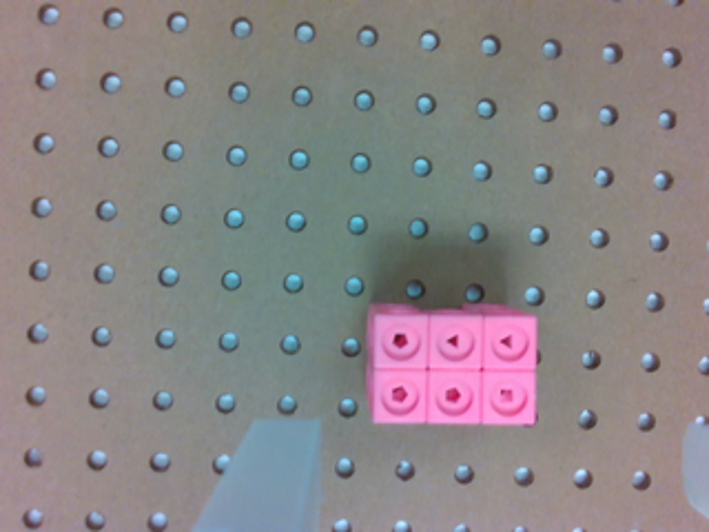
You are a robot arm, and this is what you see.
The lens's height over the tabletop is 280 mm.
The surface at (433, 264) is 0 mm above the tabletop.
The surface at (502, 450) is 0 mm above the tabletop.
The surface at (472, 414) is 41 mm above the tabletop.
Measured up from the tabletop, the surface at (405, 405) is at 38 mm.
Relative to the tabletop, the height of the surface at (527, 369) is 40 mm.
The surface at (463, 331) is 39 mm above the tabletop.
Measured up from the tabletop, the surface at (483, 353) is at 39 mm.
